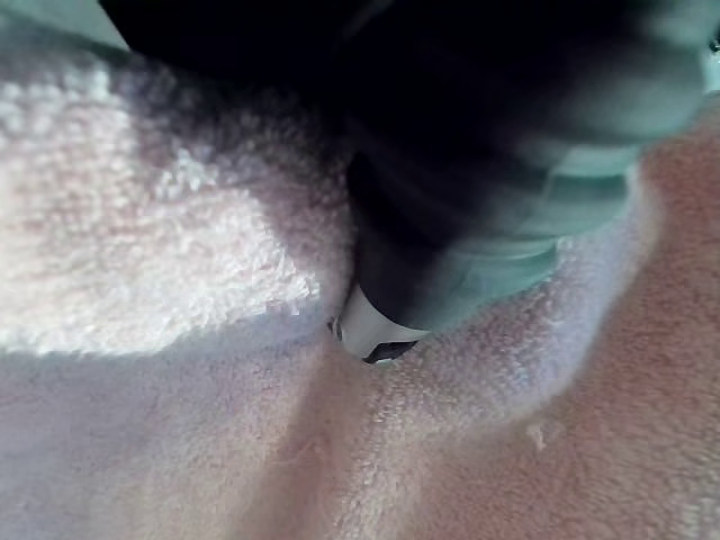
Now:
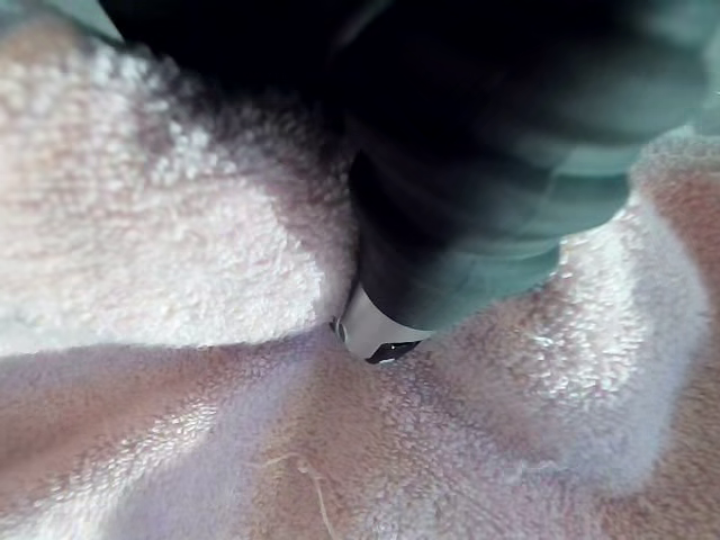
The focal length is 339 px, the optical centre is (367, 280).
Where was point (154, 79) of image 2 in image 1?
moved
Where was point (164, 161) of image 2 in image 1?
moved
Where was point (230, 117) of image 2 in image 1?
moved
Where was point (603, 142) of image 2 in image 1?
on the gripper
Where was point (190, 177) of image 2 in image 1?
moved
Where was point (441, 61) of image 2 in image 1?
on the gripper
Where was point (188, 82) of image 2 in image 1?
moved
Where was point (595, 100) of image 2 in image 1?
on the gripper
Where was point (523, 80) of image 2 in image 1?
on the gripper
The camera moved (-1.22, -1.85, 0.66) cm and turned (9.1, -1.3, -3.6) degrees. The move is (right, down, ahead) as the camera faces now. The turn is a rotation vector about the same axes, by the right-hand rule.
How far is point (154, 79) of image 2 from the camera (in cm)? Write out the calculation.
Match in image 1: it moved, so can't triangulate
Depth ≈ 7.5 cm
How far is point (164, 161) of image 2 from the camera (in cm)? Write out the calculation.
Match in image 1: it moved, so can't triangulate
Depth ≈ 8.0 cm
